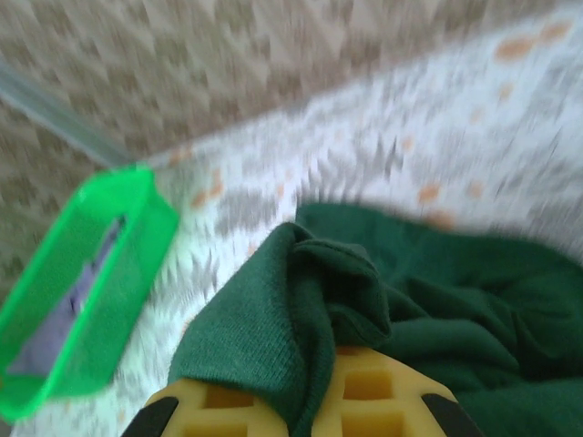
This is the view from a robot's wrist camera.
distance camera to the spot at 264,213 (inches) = 20.0
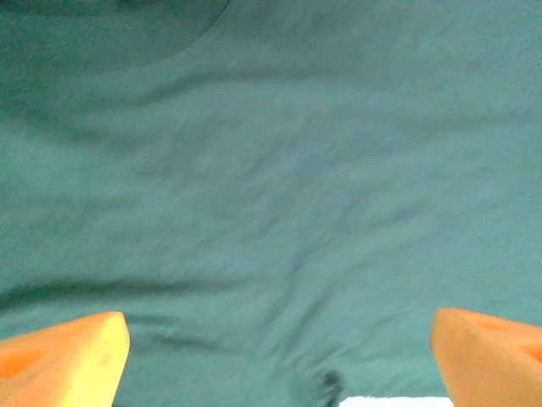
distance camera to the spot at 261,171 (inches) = 7.8
